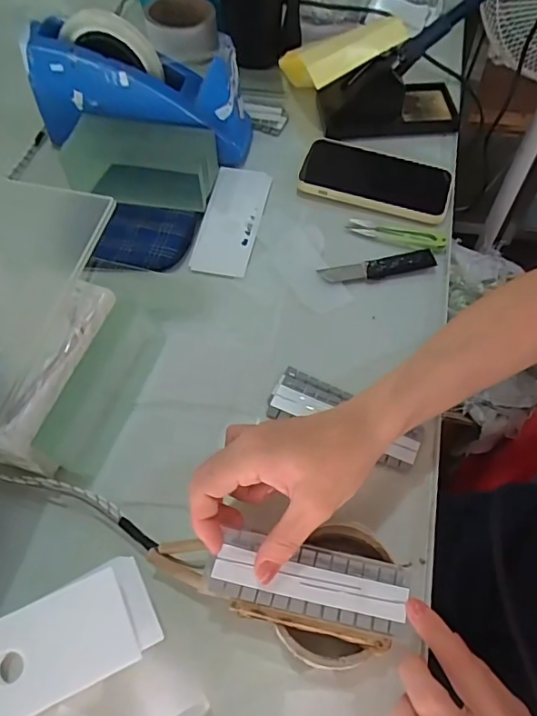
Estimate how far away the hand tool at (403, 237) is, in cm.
52.9
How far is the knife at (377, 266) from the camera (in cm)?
50.4
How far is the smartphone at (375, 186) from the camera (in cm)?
55.0
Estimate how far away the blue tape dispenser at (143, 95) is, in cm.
53.2
